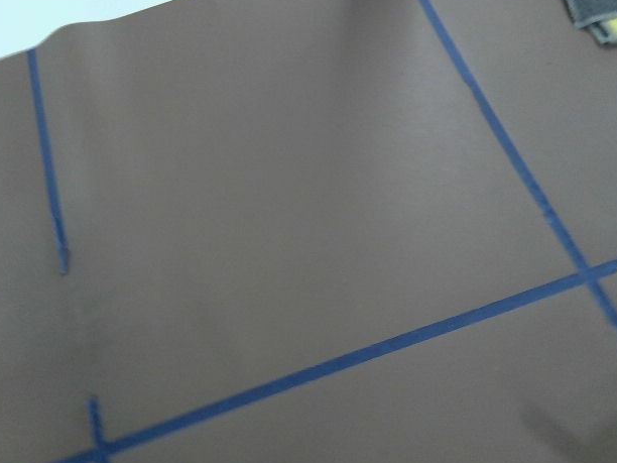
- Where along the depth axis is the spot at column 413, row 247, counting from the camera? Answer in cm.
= 36.6
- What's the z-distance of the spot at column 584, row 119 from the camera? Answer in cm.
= 39.2
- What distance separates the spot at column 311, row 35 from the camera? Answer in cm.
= 44.3
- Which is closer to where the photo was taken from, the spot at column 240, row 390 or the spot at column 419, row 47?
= spot at column 240, row 390
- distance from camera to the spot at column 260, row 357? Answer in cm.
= 34.5
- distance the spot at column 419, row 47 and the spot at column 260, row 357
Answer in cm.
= 30.6
